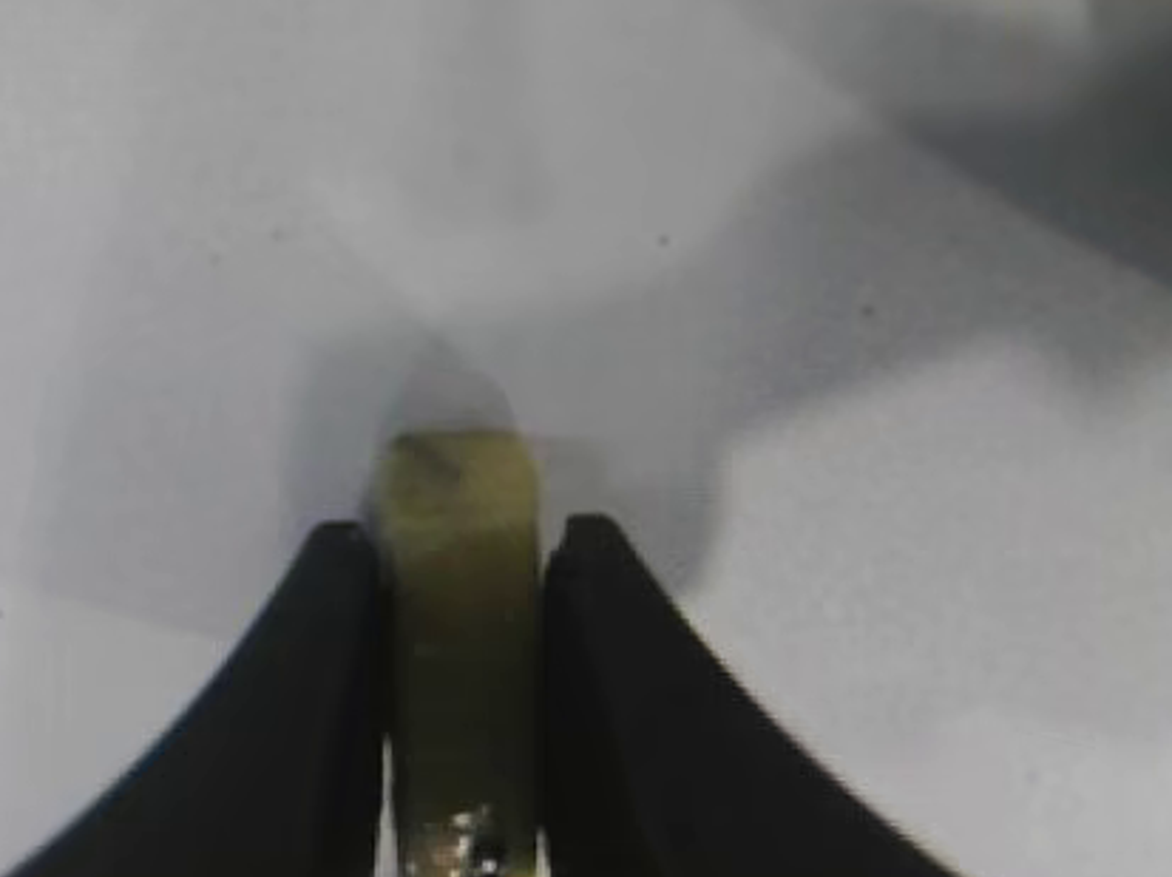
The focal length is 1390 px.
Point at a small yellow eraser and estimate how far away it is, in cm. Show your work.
Pixel: (461, 637)
Endpoints: (393, 666), (537, 666)
Size in pixels = 537 - 393 = 144 px
Physical size: about 1.1 cm
Distance = focal length * physical size / size in pixels = 1390 * 1.1 / 144 = 10.6 cm
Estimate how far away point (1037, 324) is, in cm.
12.5
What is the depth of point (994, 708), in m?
0.13
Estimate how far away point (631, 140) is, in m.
0.12
